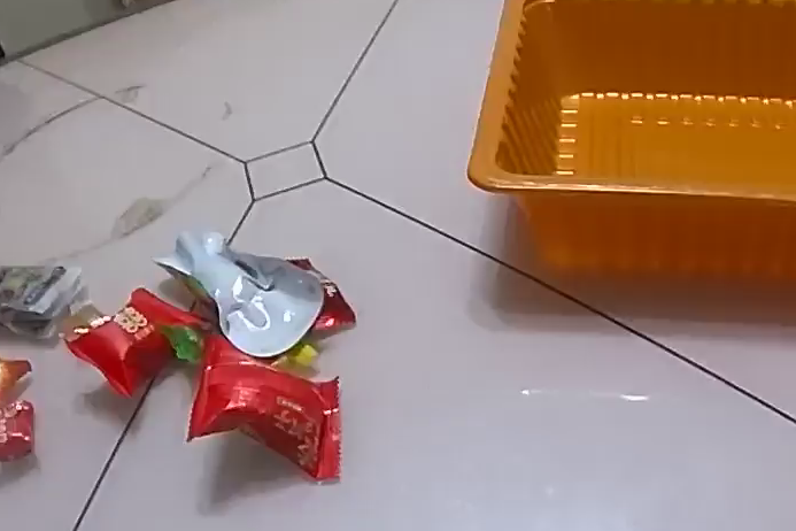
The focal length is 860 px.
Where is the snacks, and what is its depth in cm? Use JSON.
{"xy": [232, 359], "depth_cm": 35.6}
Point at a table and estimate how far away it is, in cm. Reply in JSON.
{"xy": [588, 474], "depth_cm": 33.6}
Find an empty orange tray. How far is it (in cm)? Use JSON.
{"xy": [760, 244], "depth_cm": 35.9}
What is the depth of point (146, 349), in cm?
40.5
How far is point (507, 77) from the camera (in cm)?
41.4
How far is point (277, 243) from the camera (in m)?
0.47
